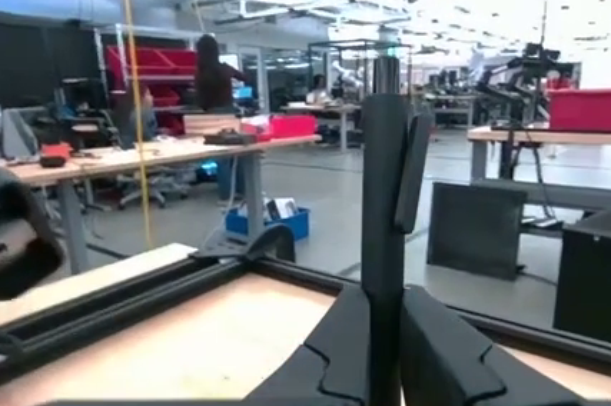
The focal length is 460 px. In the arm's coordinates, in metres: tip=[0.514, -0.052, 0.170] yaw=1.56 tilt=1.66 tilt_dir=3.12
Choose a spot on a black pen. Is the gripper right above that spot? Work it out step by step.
Black pen: at (382, 197)
Going straight down, the gripper lands at: (378, 304)
Gap right in the image ≈ 0.001 m
Gap up in the image ≈ -0.002 m
Image right, in the arm's axes = (cos(yaw), sin(yaw)) = (cos(1.56), sin(1.56)) = (0.011, 1.000)
Image up, in the arm's axes = (-sin(yaw), cos(yaw)) = (-1.000, 0.011)
Move = gap right · image right + gap up · image up = 0.001 · (0.011, 1.000) + (-0.002) · (-1.000, 0.011) = (0.002, 0.001) m
Target = tip + move = (0.514, -0.052) + (0.002, 0.001) = (0.516, -0.051) m
Length of the move = √(0.002² + 0.001²) = 0.002 m
Lined up (within 0.02 m)? 0.002 < 0.02, so yes
